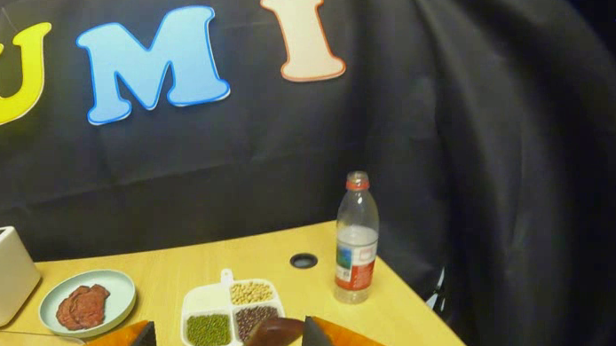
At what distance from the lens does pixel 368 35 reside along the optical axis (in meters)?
0.687

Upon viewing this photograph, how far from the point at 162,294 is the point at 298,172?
0.456m

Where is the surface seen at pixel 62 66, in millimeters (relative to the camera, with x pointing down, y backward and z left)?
(-342, -473, 577)

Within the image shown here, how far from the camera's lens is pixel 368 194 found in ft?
1.291

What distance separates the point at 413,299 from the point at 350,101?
540 millimetres

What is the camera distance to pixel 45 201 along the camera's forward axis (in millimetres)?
511

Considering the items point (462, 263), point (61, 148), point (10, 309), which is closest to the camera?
point (10, 309)

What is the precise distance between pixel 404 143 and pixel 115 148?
72.2cm

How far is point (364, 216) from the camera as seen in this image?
1.264 feet

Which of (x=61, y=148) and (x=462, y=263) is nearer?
(x=61, y=148)

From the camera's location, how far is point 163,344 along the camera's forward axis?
30.4 cm

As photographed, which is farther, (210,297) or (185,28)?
(185,28)

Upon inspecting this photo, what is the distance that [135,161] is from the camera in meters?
0.589

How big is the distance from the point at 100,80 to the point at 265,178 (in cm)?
50.5

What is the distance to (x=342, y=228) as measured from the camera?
0.399 m

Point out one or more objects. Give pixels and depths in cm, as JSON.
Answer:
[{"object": "counter", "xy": [278, 271], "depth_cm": 52.1}, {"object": "bottle", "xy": [356, 239], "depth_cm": 38.6}, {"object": "divided dish", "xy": [230, 313], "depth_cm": 37.7}, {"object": "plate", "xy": [120, 294], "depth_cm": 39.0}]

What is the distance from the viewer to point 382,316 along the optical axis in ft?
1.262

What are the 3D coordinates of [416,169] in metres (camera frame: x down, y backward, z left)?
(-0.016, -0.713, -0.289)
